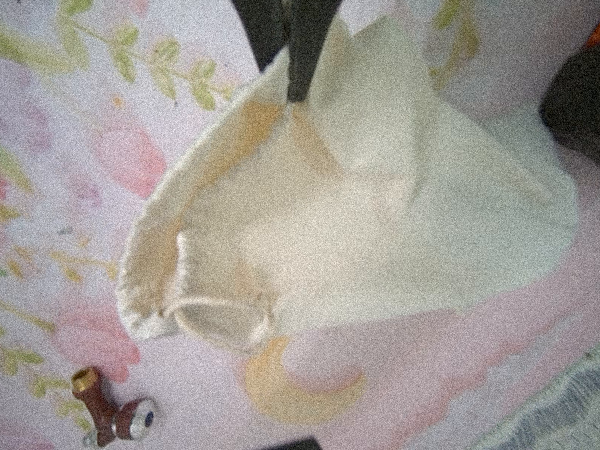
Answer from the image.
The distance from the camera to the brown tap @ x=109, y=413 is 11.6 inches.
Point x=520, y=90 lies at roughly 9.2 inches from the camera.
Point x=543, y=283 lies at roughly 11.6 inches from the camera.
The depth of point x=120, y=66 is 8.2 inches.
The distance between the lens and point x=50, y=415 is 12.3 inches.
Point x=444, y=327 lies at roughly 12.0 inches from the camera.
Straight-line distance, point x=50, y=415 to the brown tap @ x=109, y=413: 4.0 inches.
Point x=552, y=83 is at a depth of 8.8 inches.
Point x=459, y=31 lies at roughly 8.6 inches from the camera.
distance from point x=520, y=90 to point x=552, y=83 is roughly 0.8 inches
